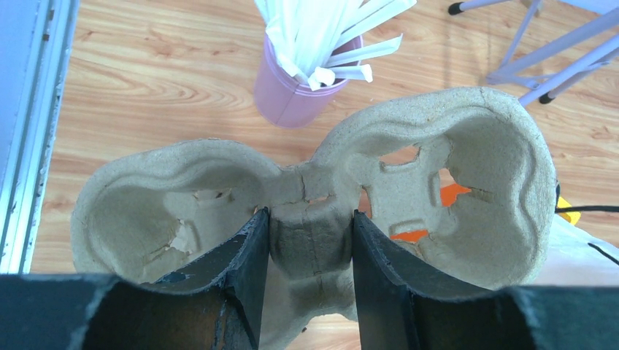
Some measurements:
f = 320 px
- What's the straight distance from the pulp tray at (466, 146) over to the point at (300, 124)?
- 32.5 cm.
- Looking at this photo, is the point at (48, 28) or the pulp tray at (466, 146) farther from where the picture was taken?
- The point at (48, 28).
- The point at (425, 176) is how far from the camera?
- 16.0 cm.
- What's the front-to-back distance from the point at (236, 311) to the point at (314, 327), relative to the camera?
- 37.5 cm.
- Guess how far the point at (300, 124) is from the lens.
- 45.4 cm.
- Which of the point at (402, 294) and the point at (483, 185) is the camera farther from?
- The point at (483, 185).
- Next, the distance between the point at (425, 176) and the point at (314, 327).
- 36.1 cm.
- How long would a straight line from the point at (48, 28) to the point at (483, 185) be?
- 53.9 cm.
